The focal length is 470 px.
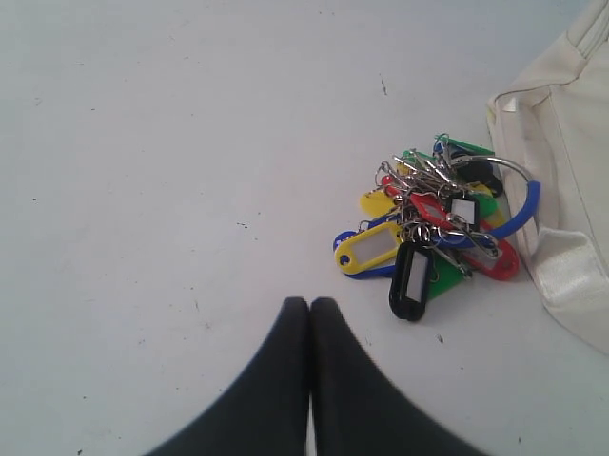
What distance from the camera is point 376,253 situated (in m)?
0.28

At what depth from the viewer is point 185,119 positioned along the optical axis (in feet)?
1.35

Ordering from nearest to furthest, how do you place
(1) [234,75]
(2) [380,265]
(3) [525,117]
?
(2) [380,265]
(3) [525,117]
(1) [234,75]

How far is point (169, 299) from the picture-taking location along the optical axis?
271 millimetres

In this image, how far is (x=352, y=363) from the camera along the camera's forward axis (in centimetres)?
8.5

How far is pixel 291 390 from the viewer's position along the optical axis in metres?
0.08

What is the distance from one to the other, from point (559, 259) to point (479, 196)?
0.07m

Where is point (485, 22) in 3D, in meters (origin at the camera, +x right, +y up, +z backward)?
(0.225, 0.228, -0.584)

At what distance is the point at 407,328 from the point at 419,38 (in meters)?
0.39

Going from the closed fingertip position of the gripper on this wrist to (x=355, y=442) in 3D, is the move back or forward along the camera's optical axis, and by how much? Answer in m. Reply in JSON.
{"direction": "back", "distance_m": 0.058}

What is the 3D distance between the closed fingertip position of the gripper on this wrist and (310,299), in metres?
0.15

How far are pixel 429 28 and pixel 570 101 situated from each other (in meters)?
0.26

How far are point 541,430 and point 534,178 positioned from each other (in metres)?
0.15

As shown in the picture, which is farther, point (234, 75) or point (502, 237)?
point (234, 75)

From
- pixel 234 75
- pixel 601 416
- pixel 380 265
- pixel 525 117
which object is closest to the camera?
pixel 601 416

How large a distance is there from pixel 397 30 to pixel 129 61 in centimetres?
30.6

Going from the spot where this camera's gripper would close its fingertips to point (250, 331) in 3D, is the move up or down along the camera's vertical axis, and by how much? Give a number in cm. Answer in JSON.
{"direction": "down", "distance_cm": 3.7}

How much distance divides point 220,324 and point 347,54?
1.167 feet

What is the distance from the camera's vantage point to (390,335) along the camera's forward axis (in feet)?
0.84

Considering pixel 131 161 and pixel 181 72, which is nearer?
pixel 131 161

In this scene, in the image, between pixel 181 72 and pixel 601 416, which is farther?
pixel 181 72

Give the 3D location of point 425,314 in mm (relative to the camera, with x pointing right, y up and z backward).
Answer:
(69, -62, -267)

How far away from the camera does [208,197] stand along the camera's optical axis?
0.34m

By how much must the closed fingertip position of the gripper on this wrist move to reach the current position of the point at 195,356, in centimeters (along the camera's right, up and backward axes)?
(-5.8, -4.7, -12.6)

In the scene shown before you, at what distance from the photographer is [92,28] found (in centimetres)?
55.4

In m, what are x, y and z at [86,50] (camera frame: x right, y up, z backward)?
(-0.234, 0.168, -0.509)

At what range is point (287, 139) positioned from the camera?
0.39 metres
